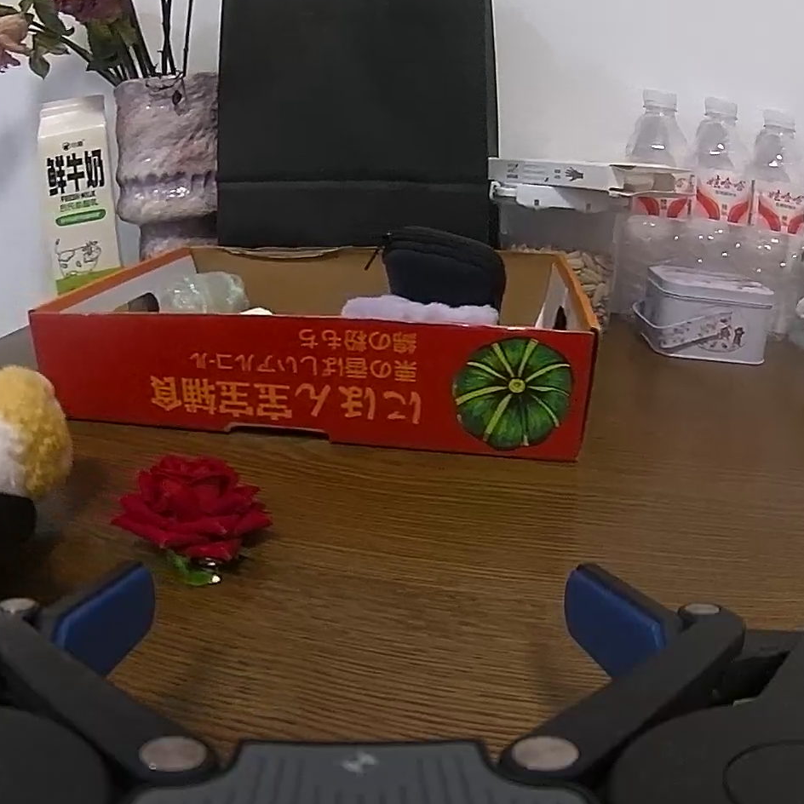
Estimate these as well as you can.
**Question:** Across, is the black pouch at (433, 267) bigger than 20 millimeters?
**Answer:** Yes

**Question:** Check the length of the black pouch at (433, 267).
**Answer:** Around 69 millimeters

**Question:** whats closer to the camera the fuzzy red yarn flower or the red cardboard box
**Answer:** The fuzzy red yarn flower

